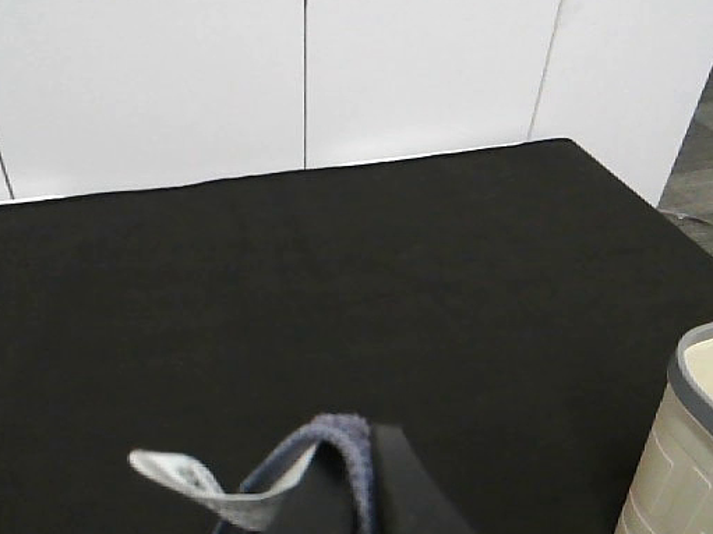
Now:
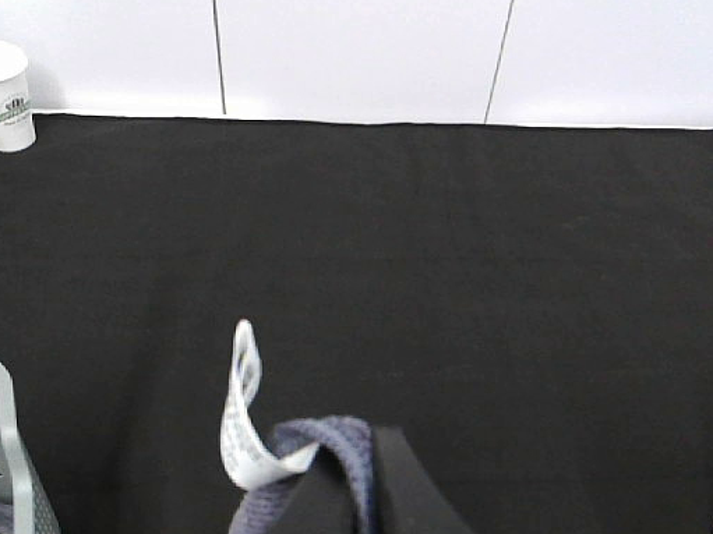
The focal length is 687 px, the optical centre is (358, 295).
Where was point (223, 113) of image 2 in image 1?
[11, 197]
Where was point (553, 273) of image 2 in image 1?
[400, 307]
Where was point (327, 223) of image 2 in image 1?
[148, 299]
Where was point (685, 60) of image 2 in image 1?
[483, 82]
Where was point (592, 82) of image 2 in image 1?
[401, 114]
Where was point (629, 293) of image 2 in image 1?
[479, 313]
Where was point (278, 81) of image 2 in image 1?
[69, 154]
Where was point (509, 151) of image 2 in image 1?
[335, 192]
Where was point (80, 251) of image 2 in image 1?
out of view
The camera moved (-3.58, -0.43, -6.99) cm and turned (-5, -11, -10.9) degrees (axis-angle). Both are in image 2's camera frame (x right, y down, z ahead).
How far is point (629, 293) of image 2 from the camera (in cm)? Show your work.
Match in image 1: (479, 313)
Lens distortion: small
Corrected for the turn = (479, 313) rotated by (5, 11, 10.9) degrees = (621, 289)
Parallax in x = 621 − 629 = -8 px, too small to triangulate
Depth by eye ≈ 82.3 cm
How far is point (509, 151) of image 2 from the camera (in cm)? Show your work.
Match in image 1: (335, 192)
Lens distortion: small
Corrected for the turn = (335, 192) rotated by (5, 11, 10.9) degrees = (494, 138)
Parallax in x = 494 − 509 = -15 px
Pixels from centre = 494 − 358 = 136 px
Depth = (focal length × move right − pixels from centre × move ahead) / parallax = (687 × (-3.58) − 136 × (-6.99)) / (-15) = (-2459.46 − (-950.64)) / (-15) = -1508.82 / (-15) = 100.6 cm
